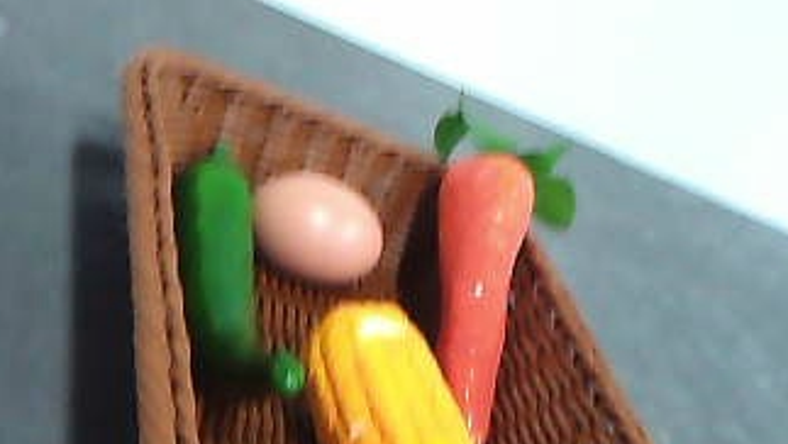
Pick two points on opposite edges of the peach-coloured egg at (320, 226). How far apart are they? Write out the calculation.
Physical size: about 4.6 cm
Opposite edges: (320, 174), (320, 284)
Size in the image = 284 - 174 = 110 px
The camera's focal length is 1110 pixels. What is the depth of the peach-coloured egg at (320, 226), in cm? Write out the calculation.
Depth = focal length * physical size / size in the image = 1110 * 4.6 / 110 = 46.4 cm
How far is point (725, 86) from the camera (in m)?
0.900
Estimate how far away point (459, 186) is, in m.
0.478
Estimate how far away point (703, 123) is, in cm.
91.8
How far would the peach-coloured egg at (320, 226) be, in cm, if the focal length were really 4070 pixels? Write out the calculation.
Depth = focal length * physical size / size in the image = 4070 * 4.6 / 110 = 170.2 cm
